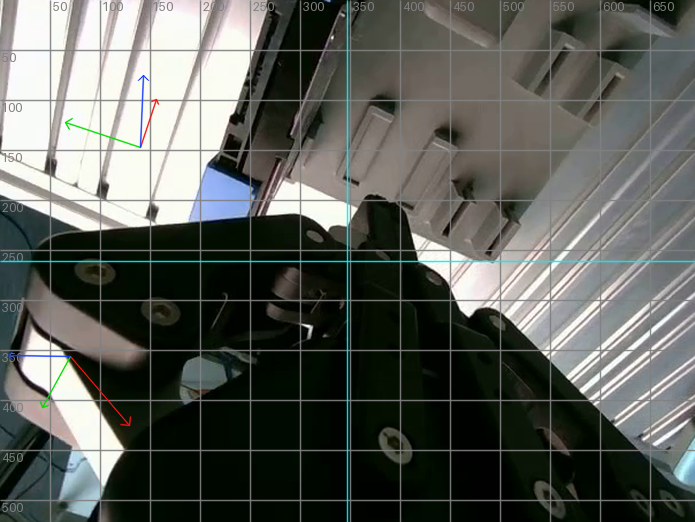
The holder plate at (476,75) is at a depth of 28.3 centimeters.
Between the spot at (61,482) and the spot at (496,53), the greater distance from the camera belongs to the spot at (61,482).
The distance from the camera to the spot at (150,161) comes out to 33.3 centimeters.
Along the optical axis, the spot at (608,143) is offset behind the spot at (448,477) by 23.6 centimeters.
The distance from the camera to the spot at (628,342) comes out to 39.7 centimeters.
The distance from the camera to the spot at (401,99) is 29.3 centimeters.
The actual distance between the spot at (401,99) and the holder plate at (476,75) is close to 4.9 centimeters.
